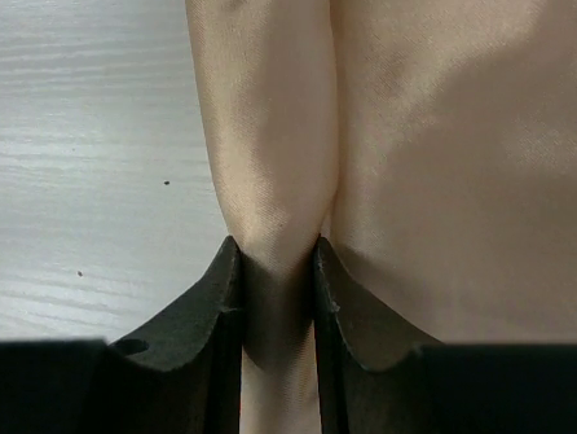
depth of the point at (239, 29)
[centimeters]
That's 12.8 cm.
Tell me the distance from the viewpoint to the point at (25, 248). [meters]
Roughly 0.201 m from the viewpoint.
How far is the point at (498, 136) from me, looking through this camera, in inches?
Looks like 5.0 in.
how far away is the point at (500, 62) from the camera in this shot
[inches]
Maybe 4.8 in.
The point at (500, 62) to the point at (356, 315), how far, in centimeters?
Looks like 7.4 cm.
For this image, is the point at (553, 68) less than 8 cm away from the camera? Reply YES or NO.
NO
